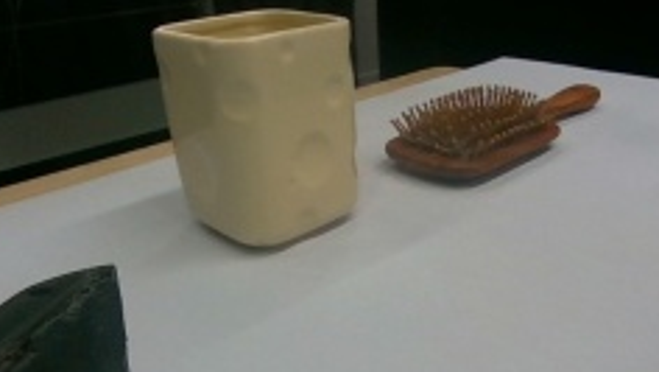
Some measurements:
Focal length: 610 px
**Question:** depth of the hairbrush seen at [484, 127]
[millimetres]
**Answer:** 422 mm from the camera.

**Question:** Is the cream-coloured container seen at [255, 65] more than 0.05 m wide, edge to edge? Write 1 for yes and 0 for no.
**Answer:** 1

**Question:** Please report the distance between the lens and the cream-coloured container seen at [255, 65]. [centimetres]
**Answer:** About 27.9 cm.

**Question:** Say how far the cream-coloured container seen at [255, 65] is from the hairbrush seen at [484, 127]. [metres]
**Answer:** I'd say 0.195 m.

